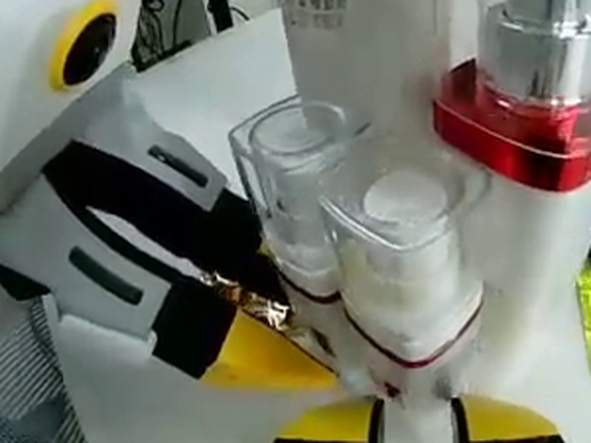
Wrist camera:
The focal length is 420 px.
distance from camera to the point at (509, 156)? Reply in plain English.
From the viewpoint of this photo, the point at (509, 156) is 2.6 inches away.
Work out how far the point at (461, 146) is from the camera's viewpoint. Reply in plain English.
The point at (461, 146) has a depth from the camera of 2.9 inches.
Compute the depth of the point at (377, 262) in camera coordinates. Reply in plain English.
The point at (377, 262) sits 2.9 inches from the camera.
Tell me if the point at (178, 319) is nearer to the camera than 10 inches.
Yes
